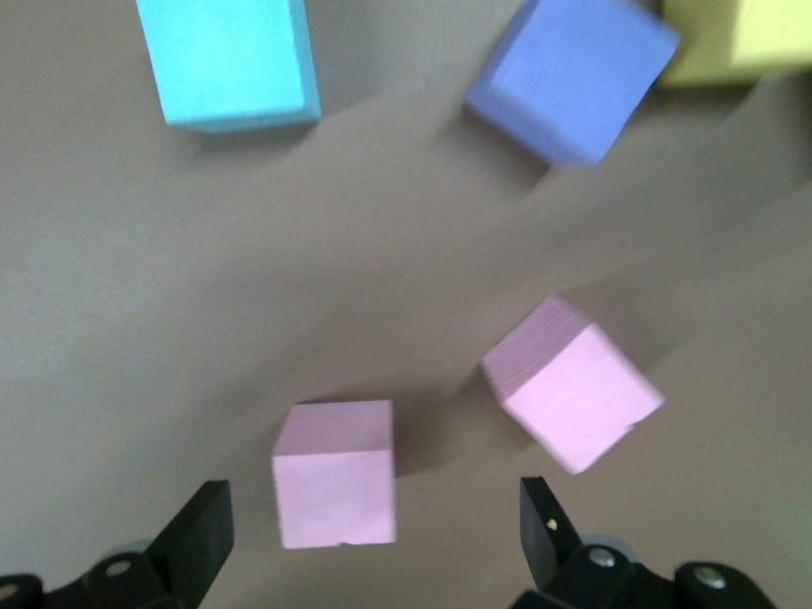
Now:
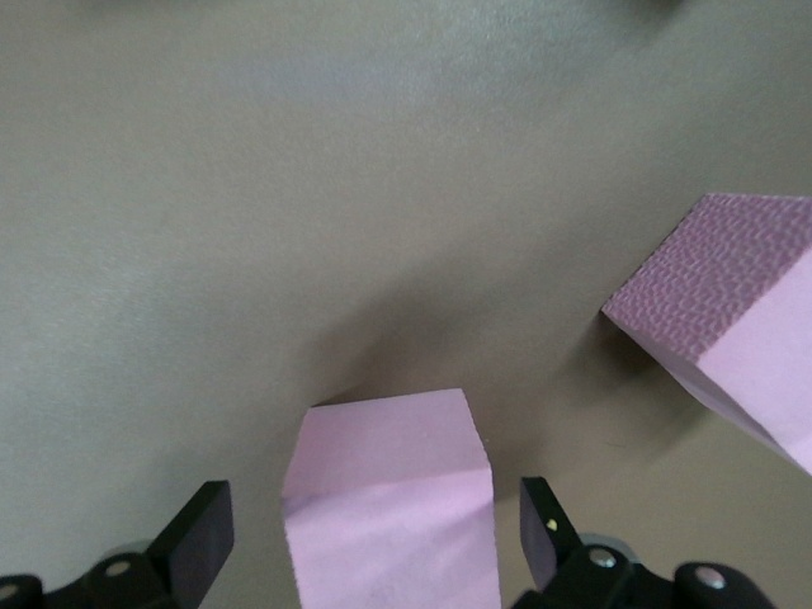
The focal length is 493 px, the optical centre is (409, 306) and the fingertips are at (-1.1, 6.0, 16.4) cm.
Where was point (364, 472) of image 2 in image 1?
[322, 448]
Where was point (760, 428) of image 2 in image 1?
[548, 439]
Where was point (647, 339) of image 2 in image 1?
[494, 383]
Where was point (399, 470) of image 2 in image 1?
[341, 448]
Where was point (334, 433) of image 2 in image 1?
[307, 422]
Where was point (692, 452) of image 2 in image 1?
[539, 452]
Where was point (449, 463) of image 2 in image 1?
[370, 445]
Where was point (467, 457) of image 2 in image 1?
[380, 442]
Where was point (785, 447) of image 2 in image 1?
[560, 450]
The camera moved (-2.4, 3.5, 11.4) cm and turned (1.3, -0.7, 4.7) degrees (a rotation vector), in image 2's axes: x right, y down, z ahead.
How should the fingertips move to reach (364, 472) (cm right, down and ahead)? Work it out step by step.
Same point in image 1: (322, 448)
Lens distortion: small, but the point shifts too little to triangulate reliably
Estimated depth: about 14.4 cm
Right of the camera = (x - centre x) * depth / focal length = (364 - 409) * 14.4 / 493 = -1.3 cm
Down from the camera = (y - centre y) * depth / focal length = (472 - 306) * 14.4 / 493 = 4.8 cm
From the fingertips = (right, down, depth) - fingertips = (-1.3, 4.8, 14.4) - (-1.1, 6.0, 16.4) = (-0.2, -1.2, -2.0) cm
If I closed now, would that point be between the fingertips? maybe
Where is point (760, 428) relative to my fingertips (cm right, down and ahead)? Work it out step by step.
Same point in image 1: (548, 439)
Lens distortion: small
With the camera's turn undone = (548, 439) rotated by (-1.3, 0.7, -4.7) degrees = (566, 439)
Disparity in x = 566 - 760 = -194 px
Pixels from centre = 566 - 409 = 157 px
Depth = (focal length * move right - pixels from centre * move ahead) / disparity = (493 * (-2.4) - 157 * 11.4) / (-194) = (-1183.2 - 1789.8) / (-194) = -2973 / (-194) = 15.3 cm
Right of the camera: about 11.1 cm
Down from the camera: about 3.8 cm
From the fingertips = (right, down, depth) - fingertips = (11.1, 3.8, 15.3) - (-1.1, 6.0, 16.4) = (12.2, -2.2, -1.1) cm
If I closed now, would that point be between the fingertips? no
